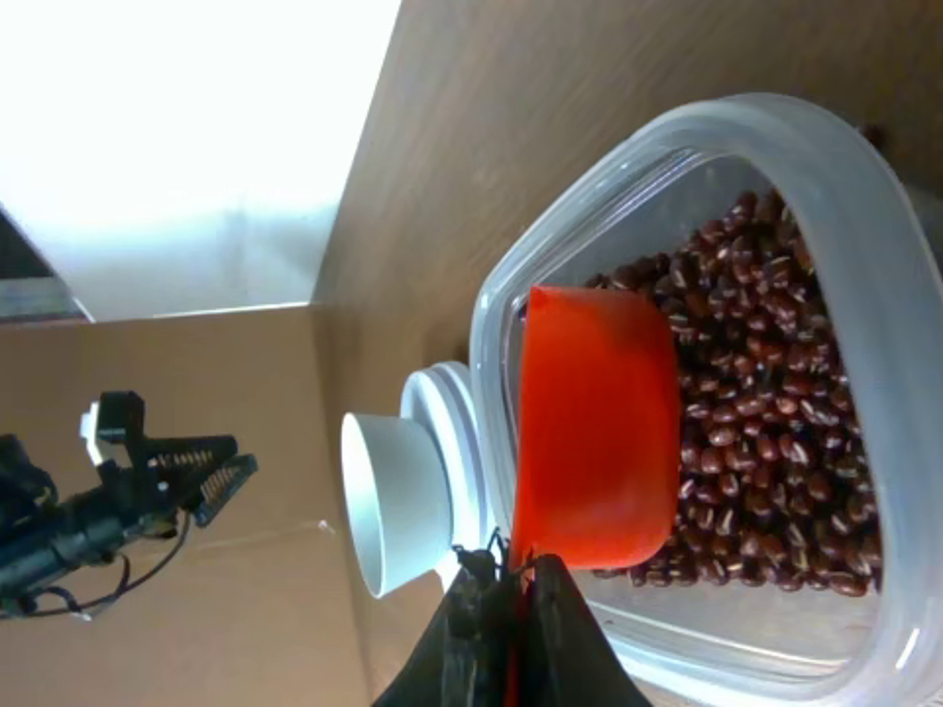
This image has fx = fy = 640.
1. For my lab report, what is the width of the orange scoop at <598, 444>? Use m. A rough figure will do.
about 0.03m
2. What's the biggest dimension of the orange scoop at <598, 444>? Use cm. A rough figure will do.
about 5cm
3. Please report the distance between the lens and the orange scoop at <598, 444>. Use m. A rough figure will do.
about 0.12m
